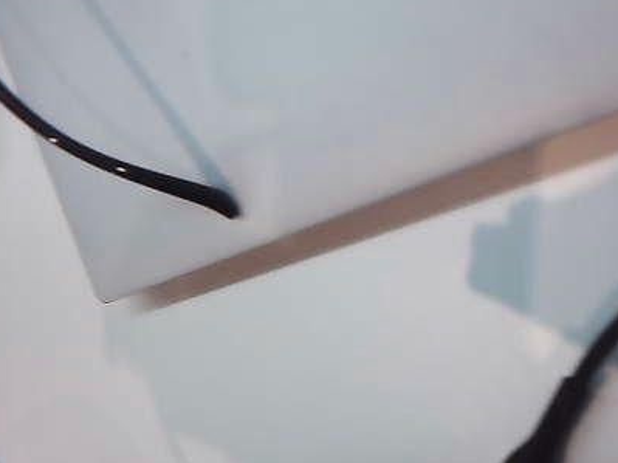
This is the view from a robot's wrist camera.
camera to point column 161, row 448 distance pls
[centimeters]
It's about 22.9 cm away.

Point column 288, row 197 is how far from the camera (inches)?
I'd say 6.3 in.

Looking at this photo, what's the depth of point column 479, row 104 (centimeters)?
About 12.7 cm.

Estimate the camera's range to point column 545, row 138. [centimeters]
I'd say 12.3 cm.

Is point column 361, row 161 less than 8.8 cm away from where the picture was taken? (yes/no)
No

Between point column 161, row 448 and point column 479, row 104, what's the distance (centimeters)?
Somewhere around 15.9 cm.

